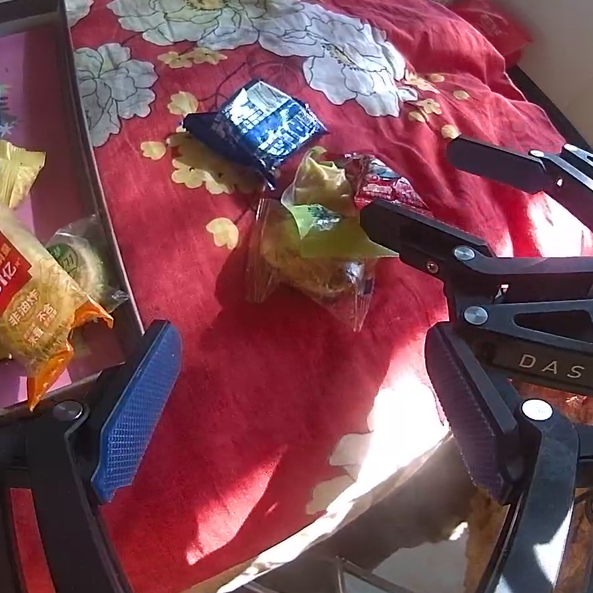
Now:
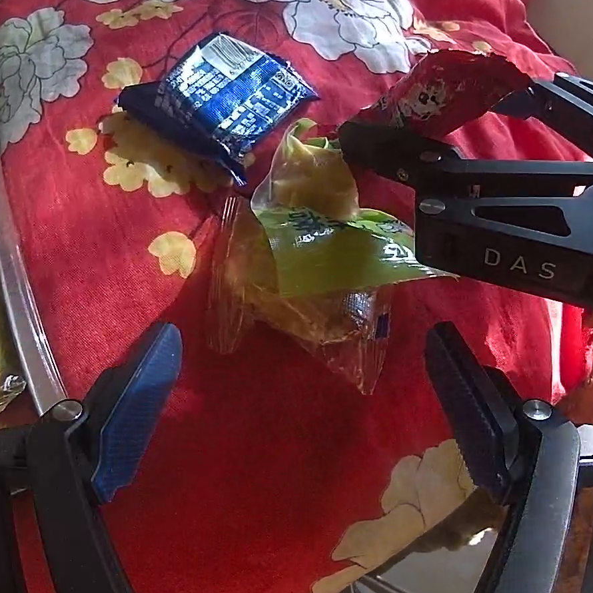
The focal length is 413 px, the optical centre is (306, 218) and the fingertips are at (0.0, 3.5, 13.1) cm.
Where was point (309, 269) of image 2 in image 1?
[320, 243]
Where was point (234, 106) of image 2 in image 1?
[269, 134]
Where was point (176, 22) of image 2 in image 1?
[222, 67]
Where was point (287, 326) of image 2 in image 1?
[303, 282]
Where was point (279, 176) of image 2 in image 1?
[300, 185]
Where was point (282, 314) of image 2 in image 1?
[300, 274]
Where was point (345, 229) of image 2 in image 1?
[345, 219]
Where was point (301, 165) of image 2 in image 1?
[315, 178]
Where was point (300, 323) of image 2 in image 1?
[312, 280]
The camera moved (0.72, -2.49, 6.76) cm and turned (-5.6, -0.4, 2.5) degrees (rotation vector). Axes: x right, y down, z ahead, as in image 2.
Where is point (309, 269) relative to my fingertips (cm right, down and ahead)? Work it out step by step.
Same point in image 1: (320, 243)
Lens distortion: small
With the camera's turn undone = (320, 243) rotated by (5.6, 0.4, -2.5) degrees = (323, 202)
Shift in y = 202 - 269 = -67 px
Pixels from centre = 202 - 218 = -16 px
Depth = (focal length · move down - pixels from centre · move ahead) / shift = (413 · (-2.49) - (-16) · 6.76) / (-67) = (-1028.37 - (-108.16)) / (-67) = -920.21 / (-67) = 13.7 cm
Right of the camera = (x - centre x) · depth / focal length = (309 - 306) · 13.7 / 413 = 0.1 cm
Down from the camera = (y - centre y) · depth / focal length = (269 - 218) · 13.7 / 413 = 1.7 cm
From the fingertips = (right, down, depth) - fingertips = (0.1, 1.7, 13.7) - (0.0, 3.5, 13.1) = (0.1, -1.8, 0.6) cm
If I closed now, would that point be between the fingertips? maybe
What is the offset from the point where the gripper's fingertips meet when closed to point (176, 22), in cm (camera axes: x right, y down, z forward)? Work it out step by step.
Same point in image 1: (222, 67)
Lens distortion: too large to triangulate
Estimated depth ≈ 19.8 cm
Right of the camera ≈ -7.1 cm
Down from the camera ≈ -10.7 cm
From the fingertips = (right, down, depth) - fingertips = (-7.1, -10.7, 19.8) - (0.0, 3.5, 13.1) = (-7.1, -14.2, 6.7) cm
If I closed now, would that point be between the fingertips? no
